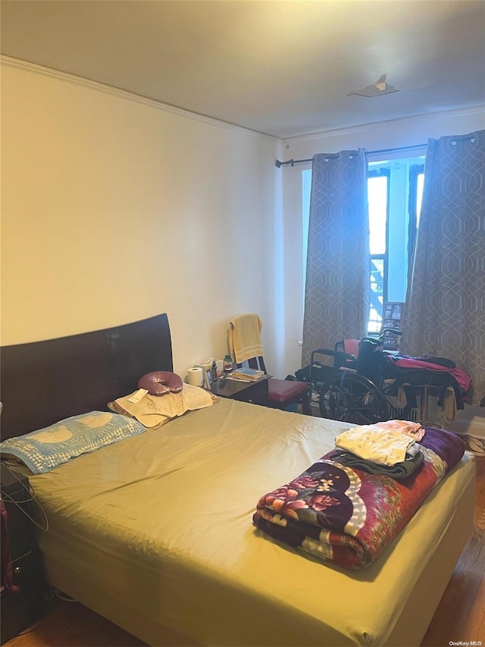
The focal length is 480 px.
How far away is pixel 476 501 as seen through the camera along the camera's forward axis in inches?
114

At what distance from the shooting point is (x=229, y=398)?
3.36 metres

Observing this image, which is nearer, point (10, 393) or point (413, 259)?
point (10, 393)

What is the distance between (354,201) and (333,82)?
1.32 m

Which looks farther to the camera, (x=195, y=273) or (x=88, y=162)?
(x=195, y=273)

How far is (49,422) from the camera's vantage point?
2650 mm

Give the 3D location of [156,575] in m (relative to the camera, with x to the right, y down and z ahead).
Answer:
(-0.31, 0.91, 1.74)

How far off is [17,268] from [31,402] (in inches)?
28.0

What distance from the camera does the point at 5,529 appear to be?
1942mm

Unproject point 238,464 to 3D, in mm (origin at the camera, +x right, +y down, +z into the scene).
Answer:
(-20, 679, 2320)

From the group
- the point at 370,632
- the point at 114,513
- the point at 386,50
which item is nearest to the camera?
the point at 370,632

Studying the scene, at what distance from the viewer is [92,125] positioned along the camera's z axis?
9.35ft

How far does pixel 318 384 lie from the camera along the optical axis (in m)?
4.22

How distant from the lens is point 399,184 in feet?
14.0

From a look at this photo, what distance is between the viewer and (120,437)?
8.59 ft

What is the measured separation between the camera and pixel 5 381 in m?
2.44

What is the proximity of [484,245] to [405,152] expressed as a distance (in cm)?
101

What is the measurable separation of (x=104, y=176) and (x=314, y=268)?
2066 mm

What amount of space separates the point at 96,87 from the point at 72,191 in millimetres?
642

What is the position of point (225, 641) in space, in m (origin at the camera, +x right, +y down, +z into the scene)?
(-0.06, 1.05, 1.59)

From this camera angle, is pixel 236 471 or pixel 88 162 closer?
pixel 236 471

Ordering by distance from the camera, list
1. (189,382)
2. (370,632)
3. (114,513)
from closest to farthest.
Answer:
(370,632), (114,513), (189,382)

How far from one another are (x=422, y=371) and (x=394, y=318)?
0.86 m
